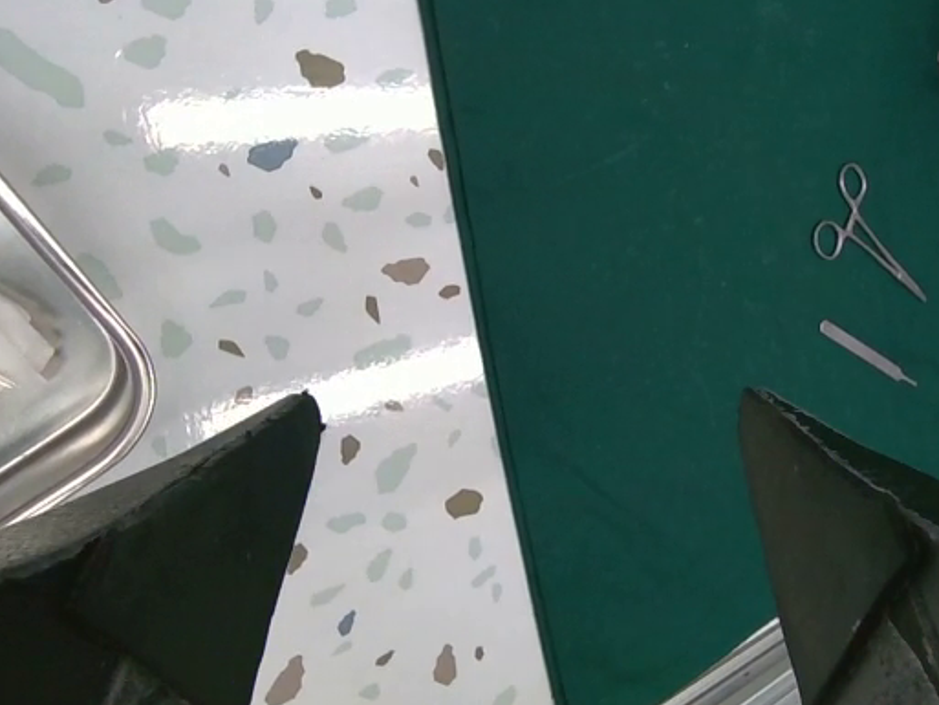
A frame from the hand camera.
<question>State whether the shallow steel tray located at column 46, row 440 appears left or right of the gripper.
A: left
B: right</question>
<answer>A</answer>
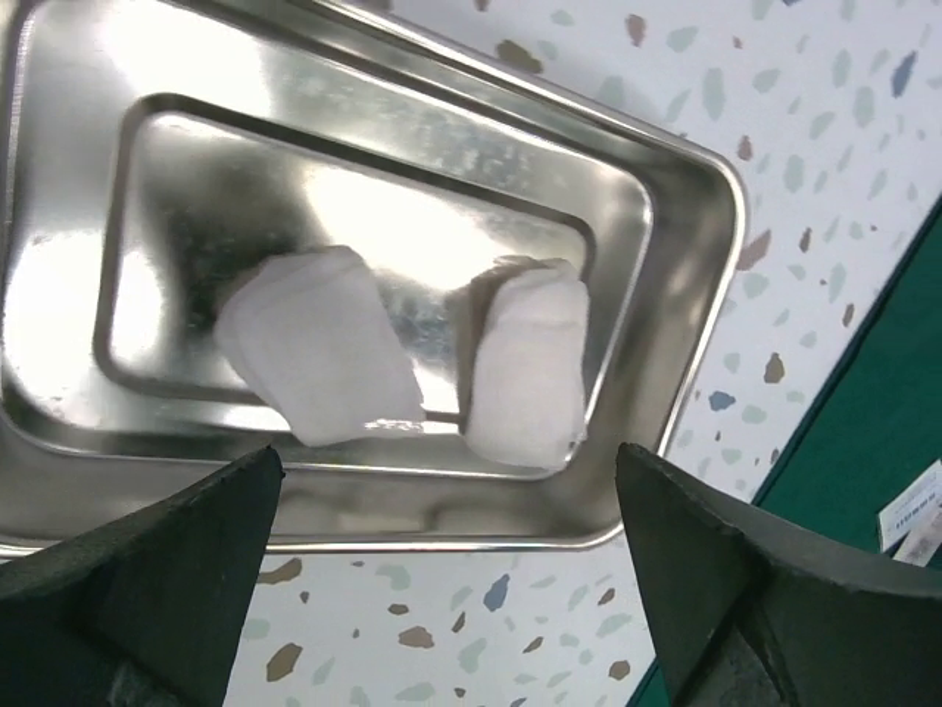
<question>State whether the shallow steel tray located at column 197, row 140 appears left or right of the gripper.
A: right
B: left</question>
<answer>B</answer>
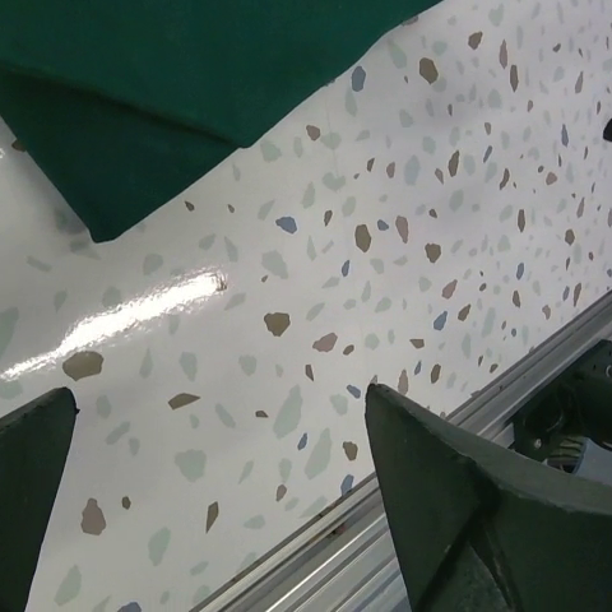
<question>State whether the green drape appears left or right of the gripper.
A: left
B: right</question>
<answer>A</answer>
